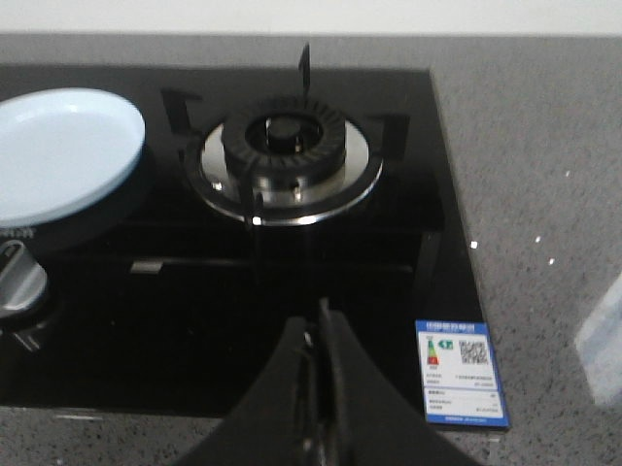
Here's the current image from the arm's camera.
the blue-bordered energy label width estimate: 46 millimetres
the blue-bordered energy label longest visible dimension: 66 millimetres
the blue-bordered energy label range from camera: 288 millimetres
